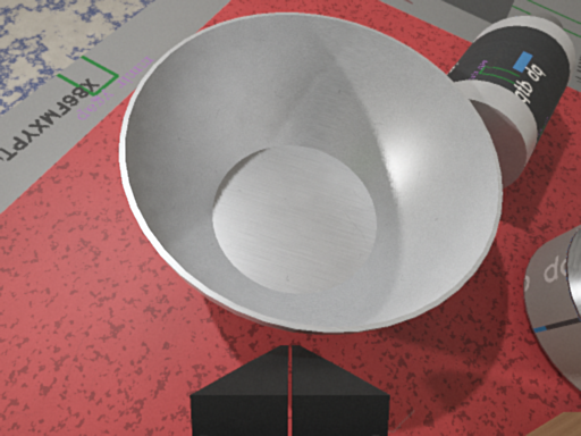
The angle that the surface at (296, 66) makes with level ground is 72 degrees.
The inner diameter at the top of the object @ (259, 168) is 13.0 centimetres.
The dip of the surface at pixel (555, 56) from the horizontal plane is 21 degrees.
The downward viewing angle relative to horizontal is 62 degrees.
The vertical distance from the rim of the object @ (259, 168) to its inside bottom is 5.8 centimetres.
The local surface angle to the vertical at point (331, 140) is 37 degrees.
